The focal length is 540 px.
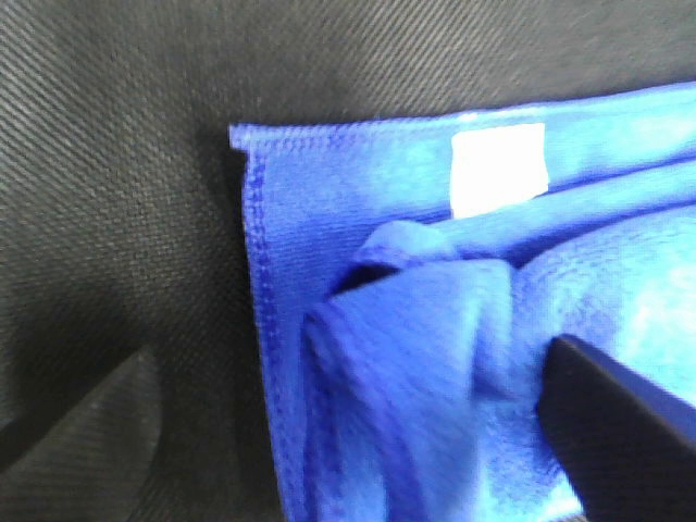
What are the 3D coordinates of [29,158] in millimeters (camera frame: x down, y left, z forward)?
(-17, 68, 116)

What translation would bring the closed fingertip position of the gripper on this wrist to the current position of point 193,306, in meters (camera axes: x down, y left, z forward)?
(-0.016, 0.036, 0.005)

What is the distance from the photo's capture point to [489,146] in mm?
141

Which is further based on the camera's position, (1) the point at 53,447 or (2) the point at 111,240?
(2) the point at 111,240

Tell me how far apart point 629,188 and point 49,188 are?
14.6 centimetres

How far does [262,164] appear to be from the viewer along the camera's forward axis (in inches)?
4.97

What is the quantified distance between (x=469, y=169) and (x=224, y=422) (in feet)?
0.288

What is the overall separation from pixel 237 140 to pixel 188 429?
2.70 inches

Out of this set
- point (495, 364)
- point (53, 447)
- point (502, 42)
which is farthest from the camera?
point (502, 42)

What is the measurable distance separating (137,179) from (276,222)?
0.032 m

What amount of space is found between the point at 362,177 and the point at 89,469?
83 mm

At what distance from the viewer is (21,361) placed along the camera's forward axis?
0.118m

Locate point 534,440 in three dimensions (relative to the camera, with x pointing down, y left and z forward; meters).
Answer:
(0.042, -0.039, 0.113)

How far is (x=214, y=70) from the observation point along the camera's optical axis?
12.4 centimetres

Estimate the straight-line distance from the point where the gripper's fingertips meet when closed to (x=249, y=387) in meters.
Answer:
0.026

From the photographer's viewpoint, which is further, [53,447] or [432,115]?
[432,115]

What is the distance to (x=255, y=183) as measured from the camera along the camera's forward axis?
0.127 meters

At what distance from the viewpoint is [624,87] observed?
150 millimetres

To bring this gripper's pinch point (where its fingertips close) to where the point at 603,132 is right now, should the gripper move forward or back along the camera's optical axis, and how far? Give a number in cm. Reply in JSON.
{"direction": "forward", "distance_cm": 2.9}

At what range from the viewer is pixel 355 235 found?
0.438 feet

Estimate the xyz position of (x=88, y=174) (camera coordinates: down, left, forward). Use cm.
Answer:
(-1.4, 5.7, 11.9)

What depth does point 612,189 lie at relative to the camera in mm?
149

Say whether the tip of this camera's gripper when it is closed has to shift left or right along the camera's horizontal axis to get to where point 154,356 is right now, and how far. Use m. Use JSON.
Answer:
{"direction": "left", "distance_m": 0.044}

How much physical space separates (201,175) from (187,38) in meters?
0.031

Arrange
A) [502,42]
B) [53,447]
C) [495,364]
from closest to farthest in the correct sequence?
[53,447], [495,364], [502,42]

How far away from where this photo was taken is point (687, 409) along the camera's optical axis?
0.282 feet

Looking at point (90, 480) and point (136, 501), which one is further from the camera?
point (136, 501)
